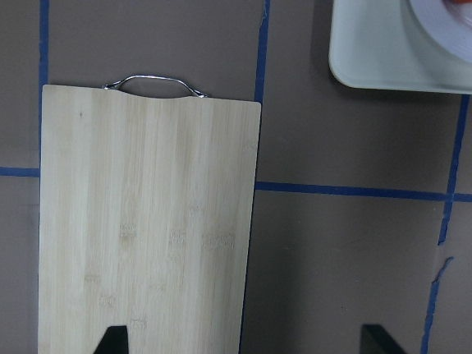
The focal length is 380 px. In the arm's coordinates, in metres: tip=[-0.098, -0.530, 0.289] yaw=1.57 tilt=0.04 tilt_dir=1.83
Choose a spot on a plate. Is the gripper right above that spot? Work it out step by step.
Plate: at (445, 20)
Where the gripper would land: (215, 223)
Gap right in the image ~ 0.261 m
Gap up in the image ~ 0.222 m
Image right, in the arm's axes = (cos(yaw), sin(yaw)) = (cos(1.57), sin(1.57)) = (0.001, 1.000)
Image up, in the arm's axes = (-sin(yaw), cos(yaw)) = (-1.000, 0.001)
Move = gap right * image right + gap up * image up = 0.261 * (0.001, 1.000) + 0.222 * (-1.000, 0.001) = (-0.222, 0.261) m
Goal = tip + move = (-0.098, -0.530) + (-0.222, 0.261) = (-0.320, -0.269) m
Distance to move = sqrt((-0.222)**2 + 0.261**2) = 0.343 m
Lined up (within 0.02 m)? 0.343 >= 0.02, so no
